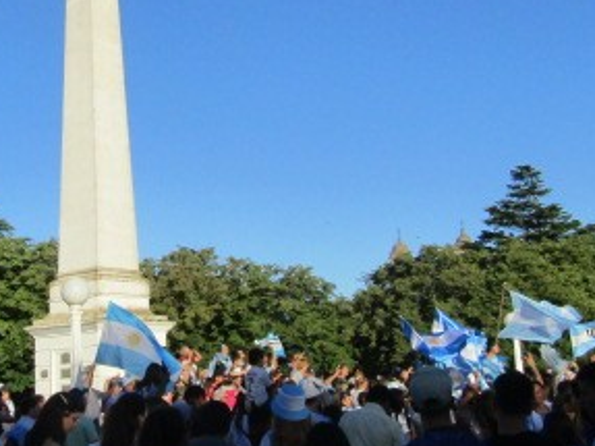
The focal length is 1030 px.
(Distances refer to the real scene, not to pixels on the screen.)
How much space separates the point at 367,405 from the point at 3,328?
42.0 meters

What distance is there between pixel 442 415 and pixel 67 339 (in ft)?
61.2

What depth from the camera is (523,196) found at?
2909 inches

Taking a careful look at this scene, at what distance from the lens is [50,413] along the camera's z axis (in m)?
6.95

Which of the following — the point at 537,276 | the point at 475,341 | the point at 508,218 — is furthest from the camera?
the point at 508,218

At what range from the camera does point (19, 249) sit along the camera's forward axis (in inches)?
1978

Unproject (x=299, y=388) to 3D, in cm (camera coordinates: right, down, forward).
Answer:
(0, 112, 710)

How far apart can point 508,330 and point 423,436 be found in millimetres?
15970

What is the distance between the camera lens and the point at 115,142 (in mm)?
23762

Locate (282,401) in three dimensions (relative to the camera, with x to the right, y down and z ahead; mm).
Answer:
(-107, 1205, 7076)

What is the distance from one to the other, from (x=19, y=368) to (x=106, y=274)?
2656 cm

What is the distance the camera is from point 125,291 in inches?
910

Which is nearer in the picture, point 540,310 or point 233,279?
point 540,310

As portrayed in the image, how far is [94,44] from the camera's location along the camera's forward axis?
23685mm

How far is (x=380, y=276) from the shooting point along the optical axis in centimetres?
6133

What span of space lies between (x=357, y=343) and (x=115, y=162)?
38.0 m

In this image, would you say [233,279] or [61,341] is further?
[233,279]

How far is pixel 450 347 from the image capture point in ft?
74.5

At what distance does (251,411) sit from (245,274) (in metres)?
47.1

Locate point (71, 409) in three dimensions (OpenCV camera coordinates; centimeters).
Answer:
(-218, 181, 985)

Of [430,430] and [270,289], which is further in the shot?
[270,289]

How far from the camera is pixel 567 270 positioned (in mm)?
58466

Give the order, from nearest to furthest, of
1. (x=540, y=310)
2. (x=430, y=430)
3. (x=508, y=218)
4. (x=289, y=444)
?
(x=430, y=430) → (x=289, y=444) → (x=540, y=310) → (x=508, y=218)
